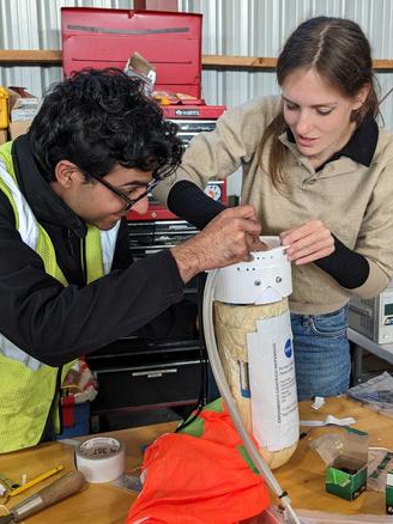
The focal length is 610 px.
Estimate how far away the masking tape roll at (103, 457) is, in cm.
106.3
